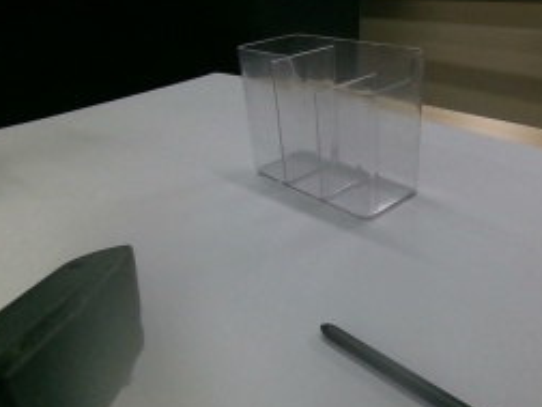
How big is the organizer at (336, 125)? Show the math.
Physical size ≈ 12.2 cm
Opposite edges: (325, 202), (332, 38)
Apparent size = √((332 - 325)² + (202 - 38)²) = 164 px
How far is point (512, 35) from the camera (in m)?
1.40
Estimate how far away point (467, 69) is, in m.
1.54
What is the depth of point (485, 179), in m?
0.35
